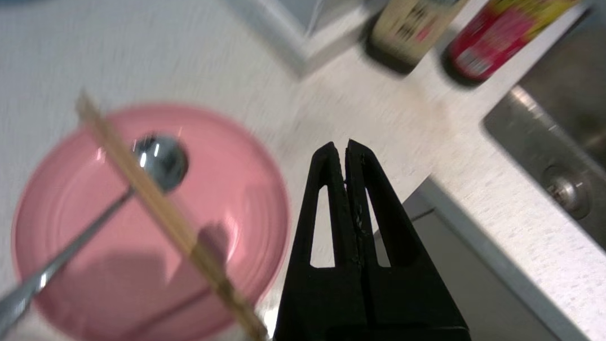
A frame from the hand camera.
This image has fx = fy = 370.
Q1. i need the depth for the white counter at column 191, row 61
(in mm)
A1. 409 mm, roughly.

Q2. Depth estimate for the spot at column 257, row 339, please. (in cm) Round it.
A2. Roughly 30 cm from the viewpoint.

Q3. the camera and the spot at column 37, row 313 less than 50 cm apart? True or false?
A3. True.

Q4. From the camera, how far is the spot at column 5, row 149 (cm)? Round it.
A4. It's about 33 cm away.

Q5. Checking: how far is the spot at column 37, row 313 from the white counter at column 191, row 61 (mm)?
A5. About 275 mm.

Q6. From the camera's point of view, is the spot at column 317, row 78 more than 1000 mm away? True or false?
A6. False.

